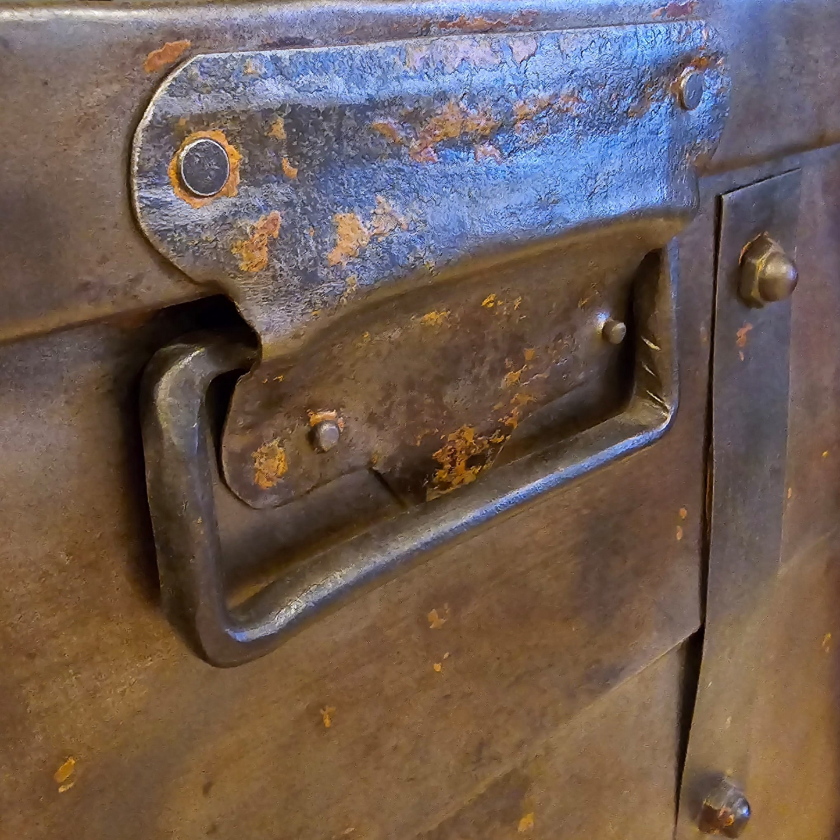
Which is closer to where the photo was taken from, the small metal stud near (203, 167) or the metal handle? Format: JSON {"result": "small metal stud"}
